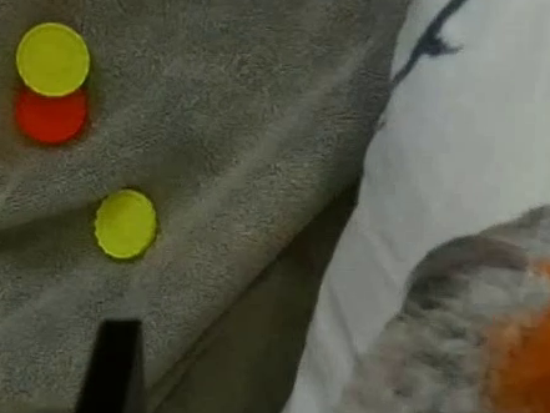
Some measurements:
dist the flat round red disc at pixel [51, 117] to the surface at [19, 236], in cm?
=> 6.0 centimeters
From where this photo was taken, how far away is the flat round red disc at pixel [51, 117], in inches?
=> 16.0 inches
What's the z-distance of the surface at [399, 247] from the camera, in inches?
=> 11.1 inches
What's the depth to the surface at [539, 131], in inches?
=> 10.1 inches
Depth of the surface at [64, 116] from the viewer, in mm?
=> 407 millimeters
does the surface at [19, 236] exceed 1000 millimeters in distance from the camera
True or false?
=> False
